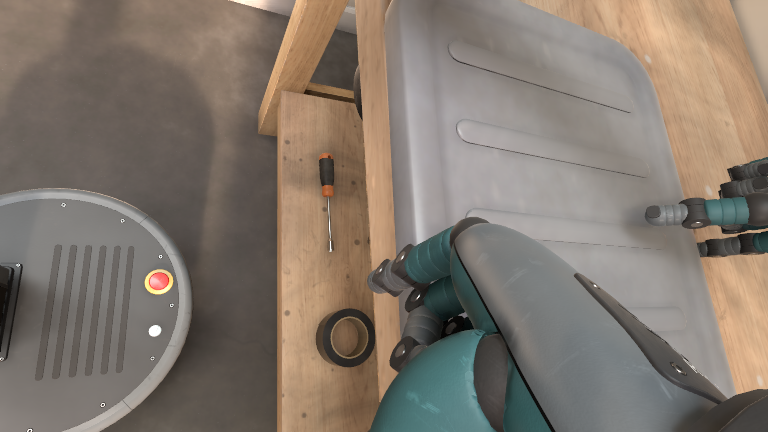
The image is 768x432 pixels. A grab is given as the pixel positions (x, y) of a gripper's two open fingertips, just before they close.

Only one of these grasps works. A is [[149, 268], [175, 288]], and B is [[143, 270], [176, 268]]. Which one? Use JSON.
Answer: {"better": "A", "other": "slips"}

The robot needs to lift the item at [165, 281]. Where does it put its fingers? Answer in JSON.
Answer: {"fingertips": [[142, 286], [174, 276]]}

